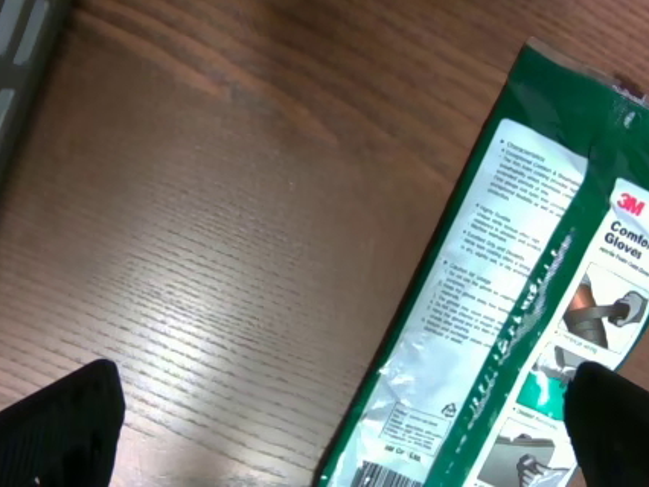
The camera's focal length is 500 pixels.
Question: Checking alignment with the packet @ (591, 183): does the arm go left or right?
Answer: Right

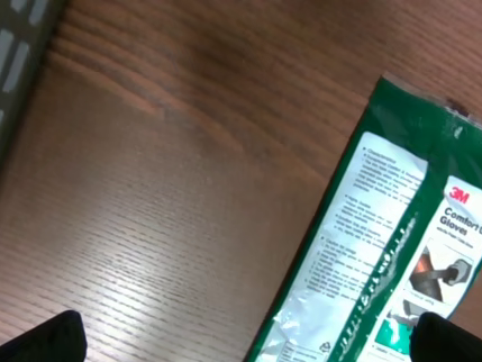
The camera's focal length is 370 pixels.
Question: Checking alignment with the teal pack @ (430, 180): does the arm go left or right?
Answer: Right

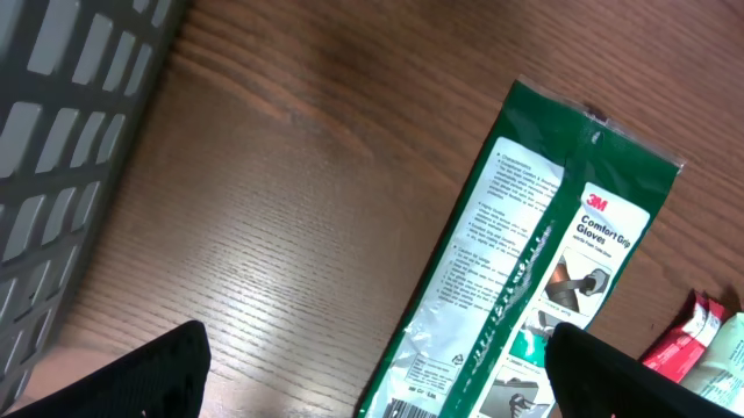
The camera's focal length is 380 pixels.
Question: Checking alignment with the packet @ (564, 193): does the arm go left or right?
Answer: Right

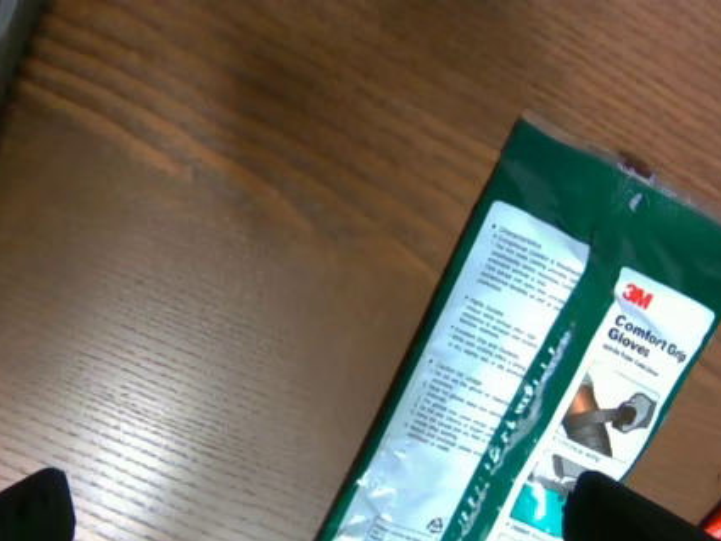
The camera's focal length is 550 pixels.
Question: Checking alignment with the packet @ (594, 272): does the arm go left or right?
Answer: Right

